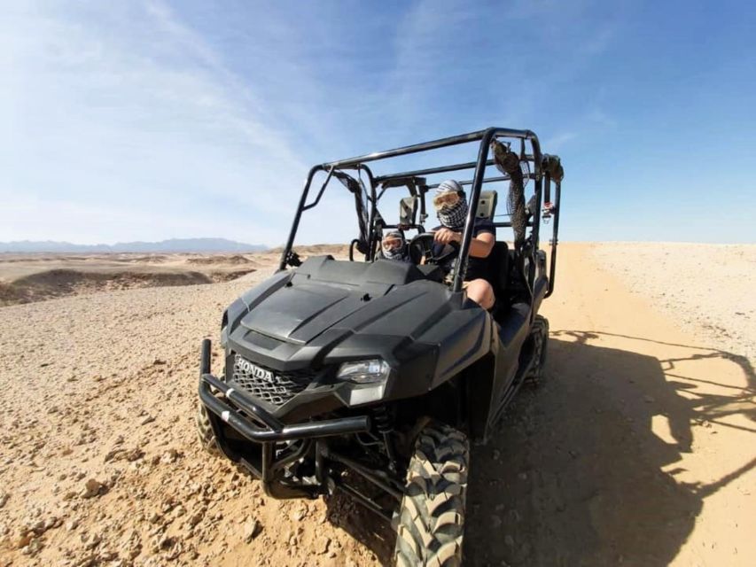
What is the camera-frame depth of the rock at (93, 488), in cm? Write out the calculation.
Edges: (82, 488), (106, 488)
Actual span across the line of sight ≈ 15.8 cm
Apparent span = 106 - 82 = 24 px
Focal length ≈ 390 px
Distance from the camera = focal length · actual span / apparent span = 390 · 15.8 / 24 = 256.8 cm
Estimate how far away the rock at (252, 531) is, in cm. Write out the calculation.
Edges: (251, 518), (251, 541)
Actual span across the line of sight ≈ 13.0 cm
Apparent span = 541 - 518 = 23 px
Distance from the camera = focal length · actual span / apparent span = 390 · 13.0 / 23 = 220.4 cm
